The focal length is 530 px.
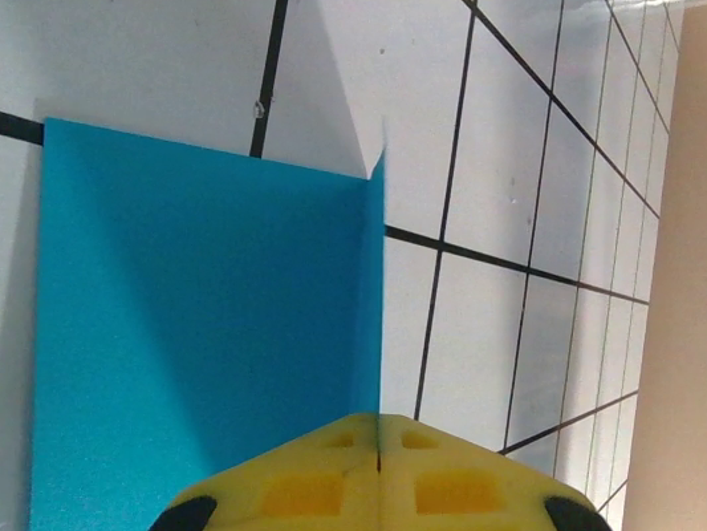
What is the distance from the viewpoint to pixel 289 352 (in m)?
0.148

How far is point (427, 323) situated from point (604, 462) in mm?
381

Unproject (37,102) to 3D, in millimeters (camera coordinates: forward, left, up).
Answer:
(94, 57, 29)

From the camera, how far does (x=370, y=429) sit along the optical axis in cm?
8.4

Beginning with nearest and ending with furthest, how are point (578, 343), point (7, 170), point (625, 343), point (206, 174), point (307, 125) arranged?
1. point (7, 170)
2. point (206, 174)
3. point (307, 125)
4. point (578, 343)
5. point (625, 343)

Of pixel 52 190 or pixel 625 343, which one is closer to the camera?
pixel 52 190

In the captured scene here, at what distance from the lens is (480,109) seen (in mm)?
226

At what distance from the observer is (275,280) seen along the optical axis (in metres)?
0.142

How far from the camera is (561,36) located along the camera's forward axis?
11.61 inches

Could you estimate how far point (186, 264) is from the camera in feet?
0.397

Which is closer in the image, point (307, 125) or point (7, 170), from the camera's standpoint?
point (7, 170)

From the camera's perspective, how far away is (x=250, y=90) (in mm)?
130

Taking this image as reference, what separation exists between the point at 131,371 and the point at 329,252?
0.214ft

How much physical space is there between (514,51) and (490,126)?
45 mm

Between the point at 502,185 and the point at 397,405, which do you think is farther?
the point at 502,185

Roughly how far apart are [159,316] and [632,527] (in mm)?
717

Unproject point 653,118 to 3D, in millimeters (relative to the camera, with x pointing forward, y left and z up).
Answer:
(519, -305, 149)

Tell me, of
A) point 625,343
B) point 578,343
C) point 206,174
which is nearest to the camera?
point 206,174

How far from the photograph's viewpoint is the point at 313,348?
155 mm

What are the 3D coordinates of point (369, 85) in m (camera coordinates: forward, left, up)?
(0.165, -0.005, 0.057)

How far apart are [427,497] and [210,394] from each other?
0.073 metres

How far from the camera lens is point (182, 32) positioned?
11.4 cm

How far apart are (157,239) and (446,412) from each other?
158mm
